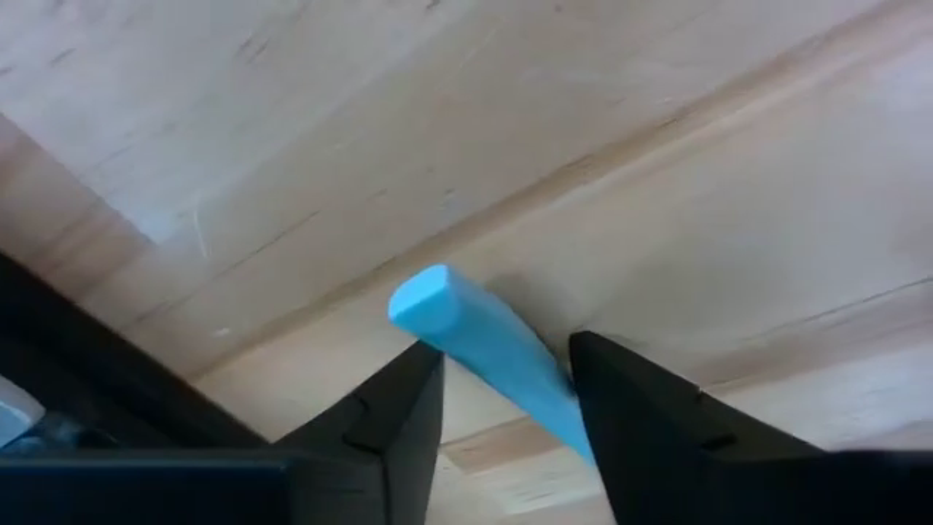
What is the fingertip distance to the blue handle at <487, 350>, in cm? 2.3 cm
